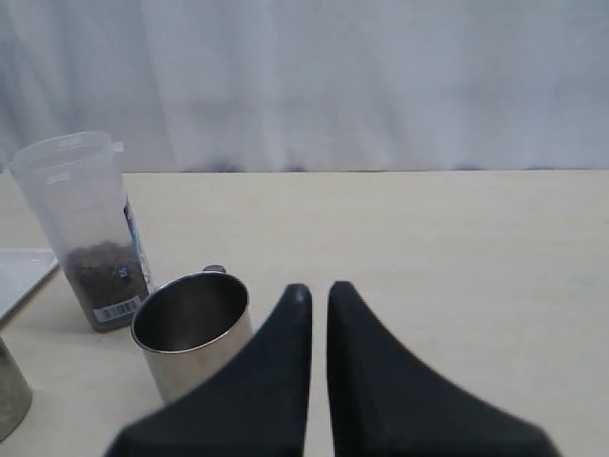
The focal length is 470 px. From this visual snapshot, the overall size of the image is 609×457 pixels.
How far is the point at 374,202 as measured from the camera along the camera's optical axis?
2.003 ft

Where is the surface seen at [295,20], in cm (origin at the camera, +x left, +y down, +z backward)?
(1.0, -24.3, -60.3)

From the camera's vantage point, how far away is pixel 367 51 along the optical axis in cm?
60.5

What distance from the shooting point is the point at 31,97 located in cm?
75.0

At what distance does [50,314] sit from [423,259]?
1.263 ft

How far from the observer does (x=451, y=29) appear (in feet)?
1.877

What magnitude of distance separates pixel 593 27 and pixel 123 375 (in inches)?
24.13

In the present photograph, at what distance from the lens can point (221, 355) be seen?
0.312 meters

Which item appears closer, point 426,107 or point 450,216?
point 450,216

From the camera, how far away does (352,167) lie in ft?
2.284

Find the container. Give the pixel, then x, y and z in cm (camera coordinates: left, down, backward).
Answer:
(85, 219), at (17.8, 0.8, -38.6)

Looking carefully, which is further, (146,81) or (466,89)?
(146,81)

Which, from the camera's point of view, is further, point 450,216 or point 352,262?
point 450,216

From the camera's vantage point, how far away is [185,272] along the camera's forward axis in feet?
1.695

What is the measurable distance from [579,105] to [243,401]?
653 mm

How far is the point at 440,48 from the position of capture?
0.586m

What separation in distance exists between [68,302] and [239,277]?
0.179m

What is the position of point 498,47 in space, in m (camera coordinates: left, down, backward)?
(-0.236, -0.197, -0.573)
